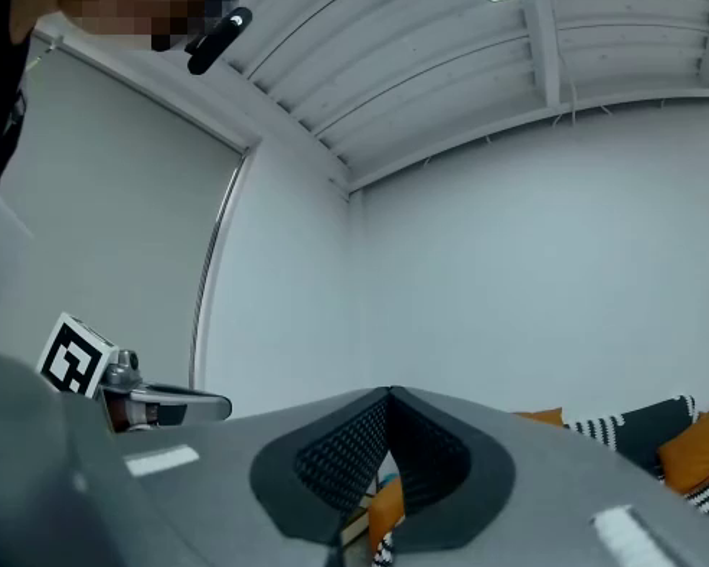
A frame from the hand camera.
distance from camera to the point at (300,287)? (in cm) 148cm
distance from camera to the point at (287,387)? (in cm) 123cm
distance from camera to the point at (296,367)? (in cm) 131cm
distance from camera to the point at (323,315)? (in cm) 157cm
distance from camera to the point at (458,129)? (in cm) 136cm
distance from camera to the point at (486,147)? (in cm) 139cm
